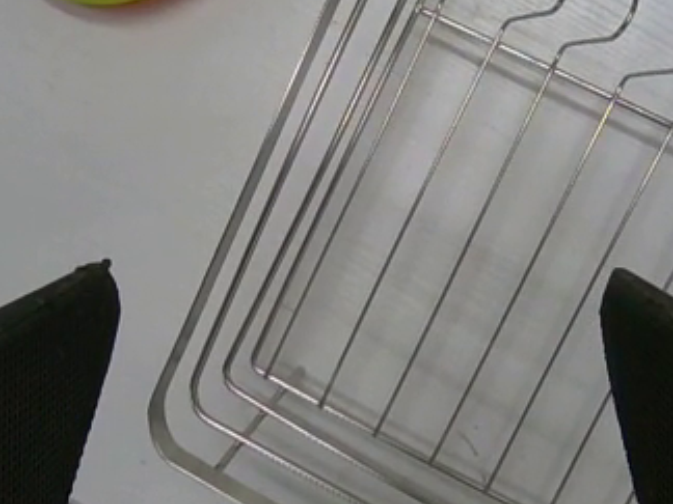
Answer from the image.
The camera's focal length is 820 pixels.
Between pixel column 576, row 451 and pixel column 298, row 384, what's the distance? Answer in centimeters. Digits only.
14.6

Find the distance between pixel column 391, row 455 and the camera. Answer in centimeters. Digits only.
42.7

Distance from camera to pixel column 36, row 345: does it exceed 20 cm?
Nope

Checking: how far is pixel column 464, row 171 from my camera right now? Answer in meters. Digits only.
0.402

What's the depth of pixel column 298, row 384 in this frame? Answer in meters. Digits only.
0.435

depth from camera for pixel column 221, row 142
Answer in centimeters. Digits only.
42.9

